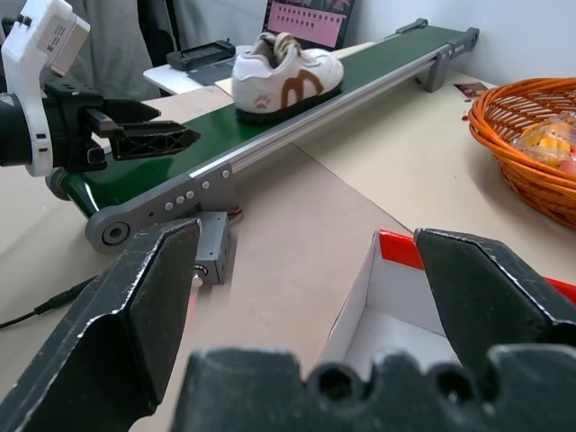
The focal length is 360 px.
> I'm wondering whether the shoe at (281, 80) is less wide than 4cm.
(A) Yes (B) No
(B)
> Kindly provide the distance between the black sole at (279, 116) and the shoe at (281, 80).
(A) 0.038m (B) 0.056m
(A)
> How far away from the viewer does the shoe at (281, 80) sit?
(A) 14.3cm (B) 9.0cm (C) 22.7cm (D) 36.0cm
(D)
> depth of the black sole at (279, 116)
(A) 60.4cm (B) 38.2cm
(B)
